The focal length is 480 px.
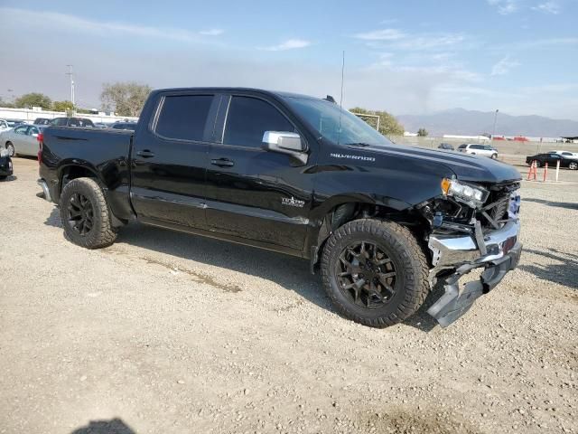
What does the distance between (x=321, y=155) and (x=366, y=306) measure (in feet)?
4.37

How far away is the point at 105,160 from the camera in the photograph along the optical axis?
560 cm

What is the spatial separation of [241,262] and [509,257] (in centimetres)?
288

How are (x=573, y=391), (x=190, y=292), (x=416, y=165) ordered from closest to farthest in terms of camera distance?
1. (x=573, y=391)
2. (x=416, y=165)
3. (x=190, y=292)

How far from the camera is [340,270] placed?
4.09 m

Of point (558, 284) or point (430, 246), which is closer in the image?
point (430, 246)

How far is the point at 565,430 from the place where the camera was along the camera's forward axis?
8.91ft

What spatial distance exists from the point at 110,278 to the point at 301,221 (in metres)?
2.11

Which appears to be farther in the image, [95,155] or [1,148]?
[1,148]

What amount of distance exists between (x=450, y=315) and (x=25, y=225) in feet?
20.1

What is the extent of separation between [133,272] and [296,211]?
2.02m

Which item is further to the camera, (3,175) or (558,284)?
(3,175)

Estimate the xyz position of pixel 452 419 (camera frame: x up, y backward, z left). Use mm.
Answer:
(-1166, -2799, -942)

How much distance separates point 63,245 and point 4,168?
7.24 meters

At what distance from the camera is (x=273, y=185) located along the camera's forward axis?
4391 mm

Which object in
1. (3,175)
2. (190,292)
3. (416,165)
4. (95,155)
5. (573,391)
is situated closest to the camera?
(573,391)

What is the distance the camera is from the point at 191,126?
199 inches

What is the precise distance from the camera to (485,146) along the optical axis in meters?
43.0

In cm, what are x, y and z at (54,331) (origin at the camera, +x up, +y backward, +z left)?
(-87, -367, 177)

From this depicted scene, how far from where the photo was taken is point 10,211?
812cm

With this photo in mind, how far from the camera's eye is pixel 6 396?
2.81 m

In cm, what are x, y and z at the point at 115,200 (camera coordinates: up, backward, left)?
(19, -561, 201)

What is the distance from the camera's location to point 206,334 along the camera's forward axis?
3.73 meters
